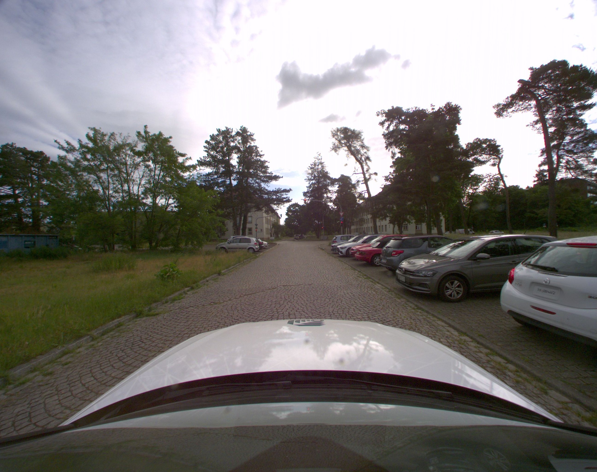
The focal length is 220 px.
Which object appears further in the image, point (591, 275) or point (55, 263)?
point (55, 263)

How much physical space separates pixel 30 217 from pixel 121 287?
52667 mm

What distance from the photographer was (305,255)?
16.1 meters

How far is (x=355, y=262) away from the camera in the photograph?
12.0 metres

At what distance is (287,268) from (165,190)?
1234 centimetres

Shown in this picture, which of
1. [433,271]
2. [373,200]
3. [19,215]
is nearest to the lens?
[433,271]

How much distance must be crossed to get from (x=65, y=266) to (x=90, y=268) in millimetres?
3520

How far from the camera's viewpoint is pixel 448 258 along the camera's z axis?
17.4ft

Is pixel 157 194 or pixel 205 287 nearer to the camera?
pixel 205 287

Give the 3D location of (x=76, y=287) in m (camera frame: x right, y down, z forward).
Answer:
(-7.01, 1.61, 6.93)

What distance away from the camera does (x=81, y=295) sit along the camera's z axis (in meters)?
5.49

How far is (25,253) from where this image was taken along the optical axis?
13650 mm

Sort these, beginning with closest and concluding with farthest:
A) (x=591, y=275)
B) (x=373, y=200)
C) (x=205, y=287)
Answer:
1. (x=591, y=275)
2. (x=205, y=287)
3. (x=373, y=200)

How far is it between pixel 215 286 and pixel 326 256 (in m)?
9.56

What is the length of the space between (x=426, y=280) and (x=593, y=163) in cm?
5967

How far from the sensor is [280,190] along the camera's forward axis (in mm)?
40594

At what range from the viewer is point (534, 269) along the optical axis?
3.18 meters

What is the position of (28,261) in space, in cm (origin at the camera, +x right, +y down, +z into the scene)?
(-1611, 155, 1312)

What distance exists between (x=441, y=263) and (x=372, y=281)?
265 cm

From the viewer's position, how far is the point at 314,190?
2493 inches

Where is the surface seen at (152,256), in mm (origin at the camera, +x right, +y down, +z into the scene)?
(-10069, 1417, 14989)

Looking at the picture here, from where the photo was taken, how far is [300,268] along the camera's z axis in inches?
401
